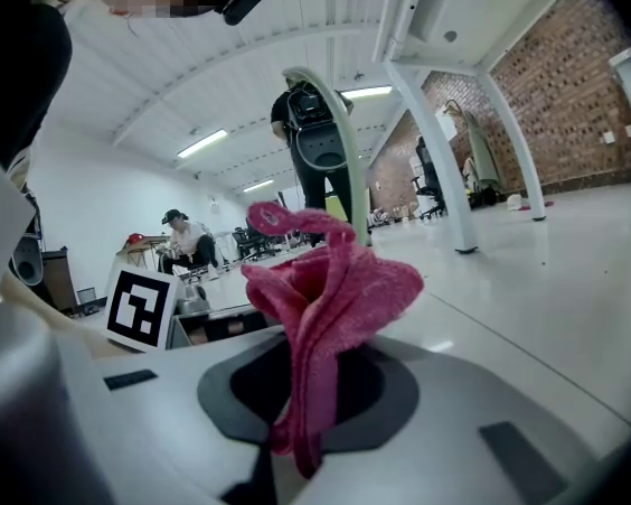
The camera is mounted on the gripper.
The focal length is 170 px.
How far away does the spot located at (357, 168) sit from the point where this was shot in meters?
0.15 m.

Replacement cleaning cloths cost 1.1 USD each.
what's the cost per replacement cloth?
Each replacement cloth costs 1.1 USD.

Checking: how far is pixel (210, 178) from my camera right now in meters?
4.48 m.

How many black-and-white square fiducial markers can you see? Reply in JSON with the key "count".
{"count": 1}

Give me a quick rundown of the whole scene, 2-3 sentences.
It's a bright indoor space with white walls, a shiny pale floor, ceiling strip lights and a brick wall on the right. A pink cloth is bunched up in front of the camera, with a black-and-white marker to its left. Further back, one person in dark clothes is standing and another in a cap is seated, with office chairs around the room.

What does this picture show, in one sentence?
A wide-angle view from a wrist or gripper camera, with a crumpled pink cloth up close and a bright white room with people behind it.

